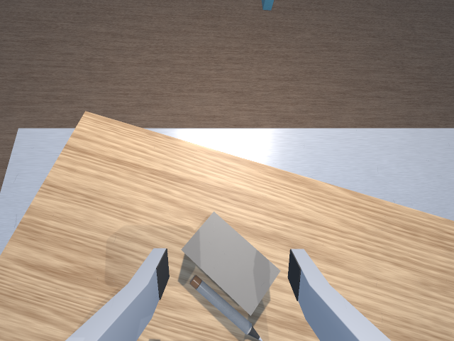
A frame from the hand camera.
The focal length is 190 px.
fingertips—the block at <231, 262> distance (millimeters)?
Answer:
60 mm
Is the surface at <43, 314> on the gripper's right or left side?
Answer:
left
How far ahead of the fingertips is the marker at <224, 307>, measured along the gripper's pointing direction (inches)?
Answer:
2.1 in
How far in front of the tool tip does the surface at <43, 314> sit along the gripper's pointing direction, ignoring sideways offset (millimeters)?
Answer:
45 mm
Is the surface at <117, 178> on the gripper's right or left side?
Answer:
left
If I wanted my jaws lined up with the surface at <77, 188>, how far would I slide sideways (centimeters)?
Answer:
left: 18.6 cm
